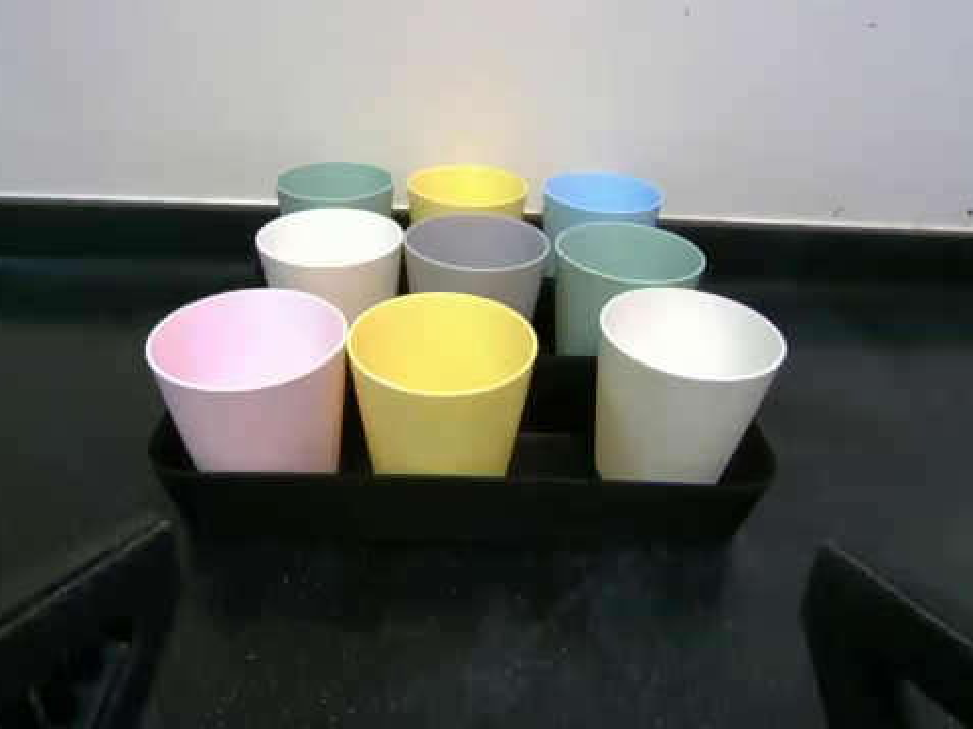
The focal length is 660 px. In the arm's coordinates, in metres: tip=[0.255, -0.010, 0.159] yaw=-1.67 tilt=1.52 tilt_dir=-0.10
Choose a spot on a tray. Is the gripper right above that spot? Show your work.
Tray: at (463, 503)
Where the gripper would land: below the image
Gap right in the image ~ -0.002 m
Gap up in the image ~ 0.135 m
Image right, in the arm's axes = (cos(yaw), sin(yaw)) = (cos(-1.67), sin(-1.67)) = (-0.099, -0.995)
Image up, in the arm's axes = (-sin(yaw), cos(yaw)) = (0.995, -0.099)
Move = gap right * image right + gap up * image up = -0.002 * (-0.099, -0.995) + 0.135 * (0.995, -0.099) = (0.135, -0.011) m
Goal = tip + move = (0.255, -0.010) + (0.135, -0.011) = (0.390, -0.021) m
Length of the move = sqrt(0.135**2 + (-0.011)**2) = 0.135 m
Lined up (within 0.02 m)? 0.135 >= 0.02, so no
